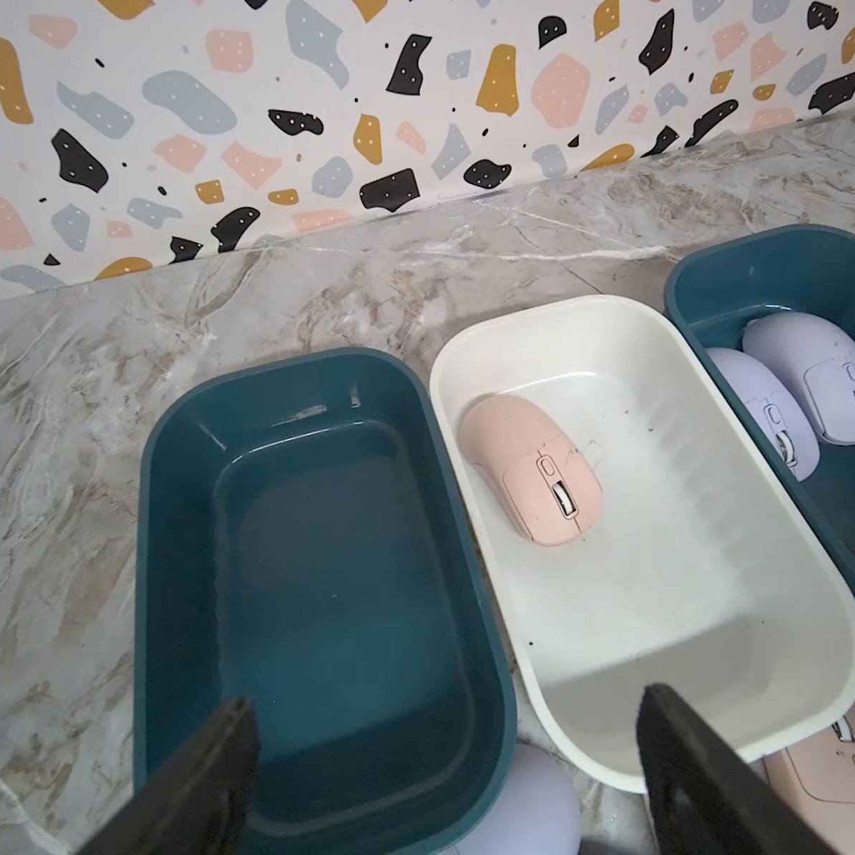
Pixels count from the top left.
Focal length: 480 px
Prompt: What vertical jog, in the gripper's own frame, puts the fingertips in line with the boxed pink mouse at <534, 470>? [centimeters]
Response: down by 5.6 cm

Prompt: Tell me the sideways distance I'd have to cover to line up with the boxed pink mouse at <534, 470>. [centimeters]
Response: right by 5.8 cm

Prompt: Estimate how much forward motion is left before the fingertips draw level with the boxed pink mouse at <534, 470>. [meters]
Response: 0.189 m

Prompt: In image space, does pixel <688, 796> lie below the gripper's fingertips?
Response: yes

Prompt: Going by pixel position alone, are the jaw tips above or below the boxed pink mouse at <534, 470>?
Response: below

